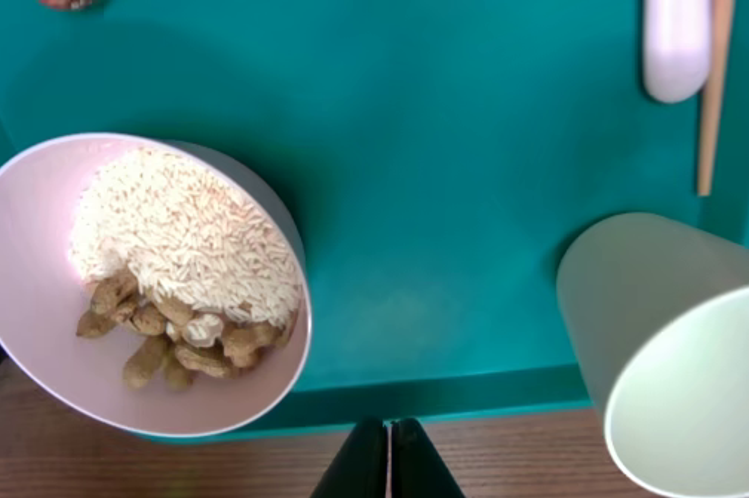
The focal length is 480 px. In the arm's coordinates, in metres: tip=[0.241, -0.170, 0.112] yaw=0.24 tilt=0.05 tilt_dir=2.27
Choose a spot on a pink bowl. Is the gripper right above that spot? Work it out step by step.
Pink bowl: pixel (30, 295)
Spot straight below the gripper: (394, 237)
Error right in the picture ~ -0.138 m
Error up in the picture ~ -0.015 m
Picture right, in the arm's axes = (cos(yaw), sin(yaw)) = (cos(0.24), sin(0.24)) = (0.971, 0.238)
Picture up, in the arm's axes = (-sin(yaw), cos(yaw)) = (-0.238, 0.971)
Move = error right * picture right + error up * picture up = -0.138 * (0.971, 0.238) + (-0.015) * (-0.238, 0.971) = (-0.130, -0.047) m
New position = tip + move = (0.241, -0.170) + (-0.130, -0.047) = (0.111, -0.217) m
Distance to move = sqrt((-0.130)**2 + (-0.047)**2) = 0.138 m
Lined up (within 0.02 m)? 0.138 >= 0.02, so no
